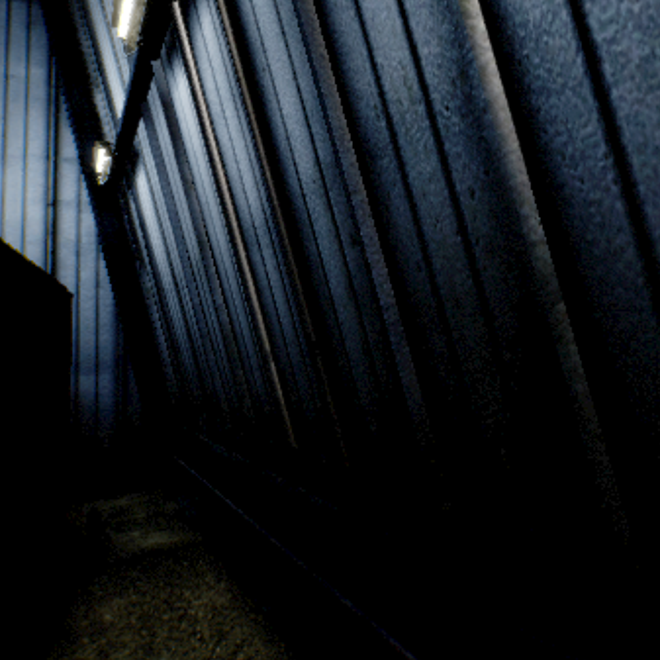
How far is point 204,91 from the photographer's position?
20.5 ft

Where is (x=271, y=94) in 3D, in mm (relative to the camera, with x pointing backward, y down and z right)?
(-4669, -1799, -439)

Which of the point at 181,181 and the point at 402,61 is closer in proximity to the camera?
the point at 402,61

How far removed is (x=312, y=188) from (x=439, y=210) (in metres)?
1.60

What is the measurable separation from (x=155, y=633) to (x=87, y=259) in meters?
9.15

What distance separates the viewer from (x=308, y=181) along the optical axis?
4468 mm

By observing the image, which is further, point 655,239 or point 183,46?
point 183,46

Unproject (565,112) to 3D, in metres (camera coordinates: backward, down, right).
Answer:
(-2.11, -0.80, 0.86)

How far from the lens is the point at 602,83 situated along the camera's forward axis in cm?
192

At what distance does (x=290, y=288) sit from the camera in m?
5.45

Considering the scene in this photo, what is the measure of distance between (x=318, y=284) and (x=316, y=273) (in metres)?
0.09

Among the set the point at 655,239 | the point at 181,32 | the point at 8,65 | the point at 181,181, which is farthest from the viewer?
the point at 8,65

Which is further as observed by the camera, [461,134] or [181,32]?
[181,32]

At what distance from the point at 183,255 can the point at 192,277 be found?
33cm

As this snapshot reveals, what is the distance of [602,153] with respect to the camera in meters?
2.02

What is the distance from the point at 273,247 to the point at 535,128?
355cm

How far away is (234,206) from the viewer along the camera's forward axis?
6363 mm

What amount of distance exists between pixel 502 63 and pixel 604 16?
0.54 meters

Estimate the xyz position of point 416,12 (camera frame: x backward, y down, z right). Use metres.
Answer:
(-2.74, -1.50, 0.40)

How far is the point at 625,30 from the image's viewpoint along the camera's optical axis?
5.82 ft

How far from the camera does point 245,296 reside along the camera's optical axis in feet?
21.1

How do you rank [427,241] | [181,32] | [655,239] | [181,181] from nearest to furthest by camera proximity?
[655,239] < [427,241] < [181,32] < [181,181]

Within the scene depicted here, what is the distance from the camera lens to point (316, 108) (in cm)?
402
